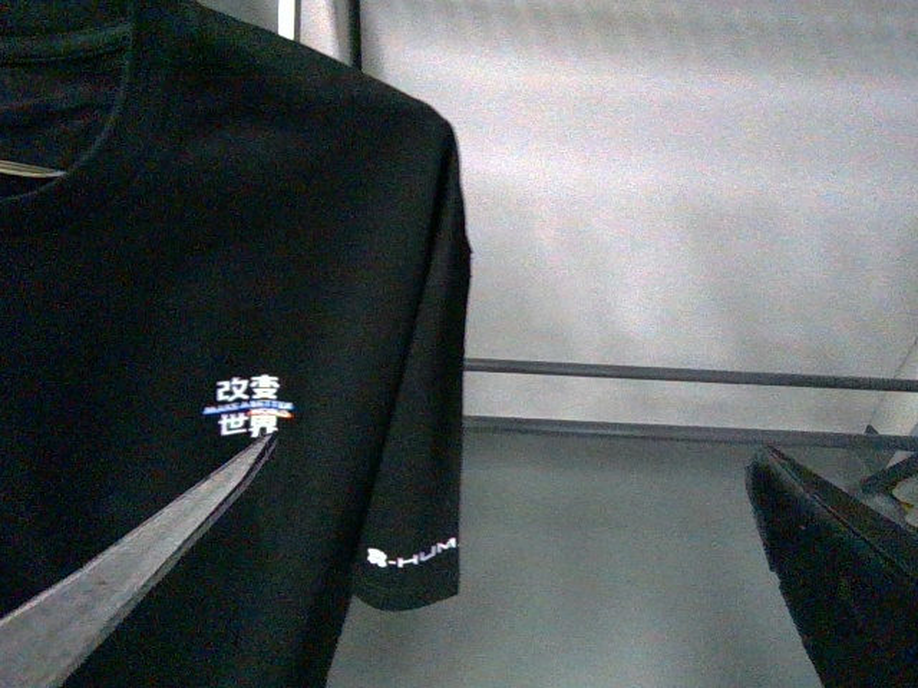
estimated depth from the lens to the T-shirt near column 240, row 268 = 29.1 cm
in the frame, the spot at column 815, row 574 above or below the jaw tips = below
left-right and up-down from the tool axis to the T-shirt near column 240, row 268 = left by 12.1 cm, down by 4.2 cm
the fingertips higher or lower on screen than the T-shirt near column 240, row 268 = lower
